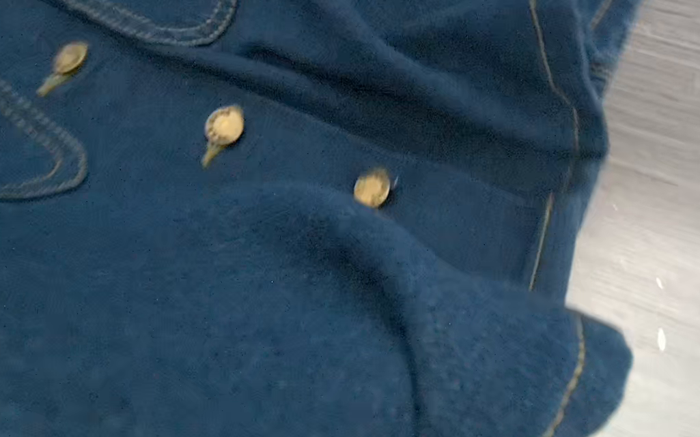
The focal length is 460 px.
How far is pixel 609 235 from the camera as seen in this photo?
196 mm

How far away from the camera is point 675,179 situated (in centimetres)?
18.7

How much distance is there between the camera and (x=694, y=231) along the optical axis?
187 mm

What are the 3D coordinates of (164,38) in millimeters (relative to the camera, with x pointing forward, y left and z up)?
(197, 76, 71)

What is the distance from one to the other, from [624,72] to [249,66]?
0.520 ft

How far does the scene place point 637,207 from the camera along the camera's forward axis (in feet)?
0.630

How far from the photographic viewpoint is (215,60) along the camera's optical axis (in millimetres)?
192

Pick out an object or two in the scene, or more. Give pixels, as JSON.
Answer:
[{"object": "denim", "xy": [116, 286]}]

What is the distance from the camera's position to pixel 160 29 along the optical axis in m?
0.199

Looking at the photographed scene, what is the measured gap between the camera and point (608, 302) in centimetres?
20.0

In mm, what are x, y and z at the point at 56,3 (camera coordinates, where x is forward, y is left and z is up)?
(210, 127, 89)

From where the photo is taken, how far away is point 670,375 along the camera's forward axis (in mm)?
197
